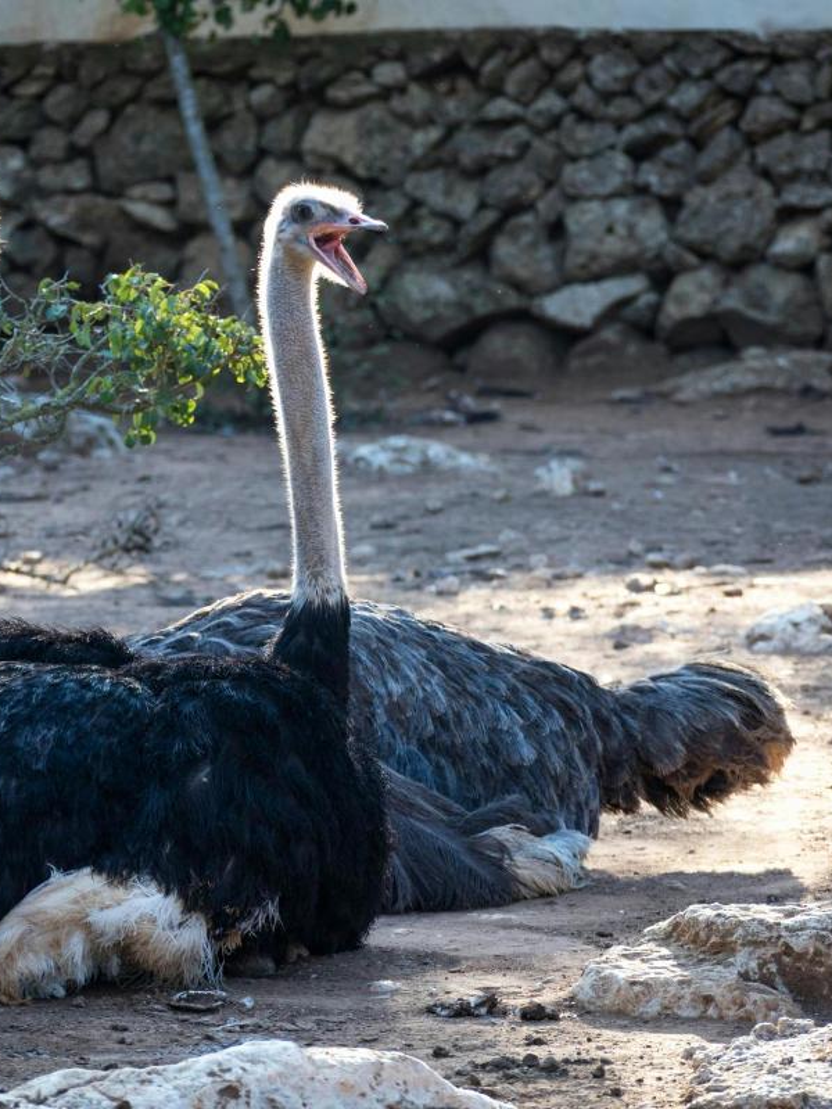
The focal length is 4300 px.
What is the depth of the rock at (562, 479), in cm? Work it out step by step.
Edges: (535, 477), (583, 477)
Actual size ≈ 21.1 cm
Size in the image = 583 - 535 = 48 px
Distance = focal length * actual size / size in the image = 4300 * 21.1 / 48 = 1890.2 cm
